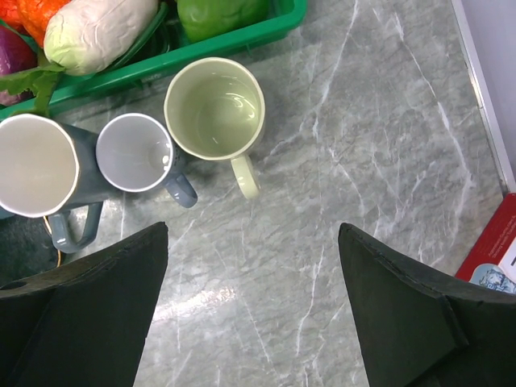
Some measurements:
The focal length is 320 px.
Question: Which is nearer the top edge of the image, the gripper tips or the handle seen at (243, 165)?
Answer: The handle seen at (243, 165).

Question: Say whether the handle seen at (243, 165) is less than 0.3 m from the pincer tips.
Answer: yes

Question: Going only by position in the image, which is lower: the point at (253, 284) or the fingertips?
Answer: The point at (253, 284).

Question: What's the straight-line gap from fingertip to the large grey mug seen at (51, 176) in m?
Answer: Approximately 0.220 m.

